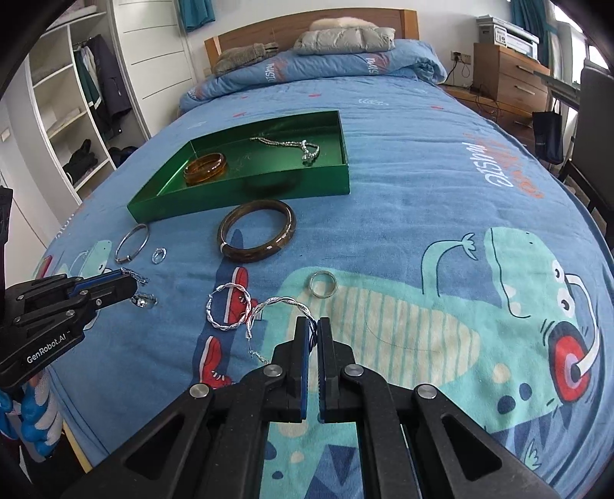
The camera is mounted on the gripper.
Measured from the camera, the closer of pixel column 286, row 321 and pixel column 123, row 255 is pixel column 286, row 321.
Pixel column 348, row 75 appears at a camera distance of 94.5cm.
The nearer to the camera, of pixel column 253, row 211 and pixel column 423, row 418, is pixel column 423, row 418.
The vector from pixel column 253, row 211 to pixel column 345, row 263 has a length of 11.7cm.
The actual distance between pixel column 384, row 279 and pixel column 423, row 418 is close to 12.1cm.
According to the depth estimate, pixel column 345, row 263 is 18.3cm from the camera.
